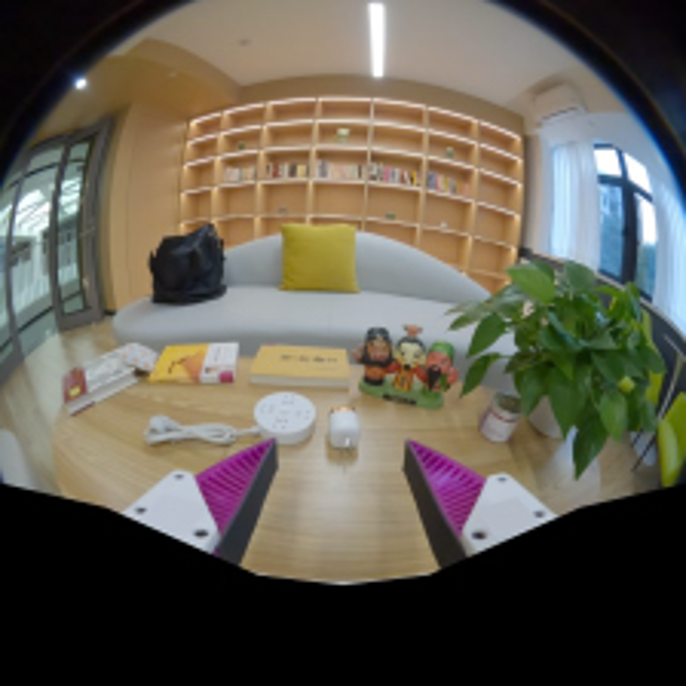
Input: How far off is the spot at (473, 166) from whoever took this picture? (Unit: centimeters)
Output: 204.8 centimeters
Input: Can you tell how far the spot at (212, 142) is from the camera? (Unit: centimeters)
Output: 212.6 centimeters
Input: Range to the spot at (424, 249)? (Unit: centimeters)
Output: 268.1 centimeters
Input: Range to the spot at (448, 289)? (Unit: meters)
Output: 1.383 meters
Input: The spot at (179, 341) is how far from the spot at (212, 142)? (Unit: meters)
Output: 2.789 meters
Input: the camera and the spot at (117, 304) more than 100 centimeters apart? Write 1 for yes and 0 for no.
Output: 1
